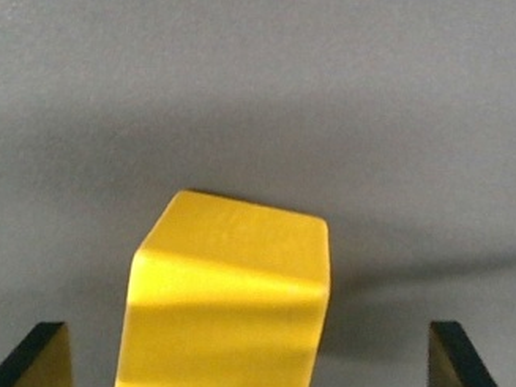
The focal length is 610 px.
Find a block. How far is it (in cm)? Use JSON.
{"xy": [229, 278], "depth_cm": 14.4}
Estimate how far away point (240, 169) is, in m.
0.19
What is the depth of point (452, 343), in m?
0.14
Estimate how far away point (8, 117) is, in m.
0.19
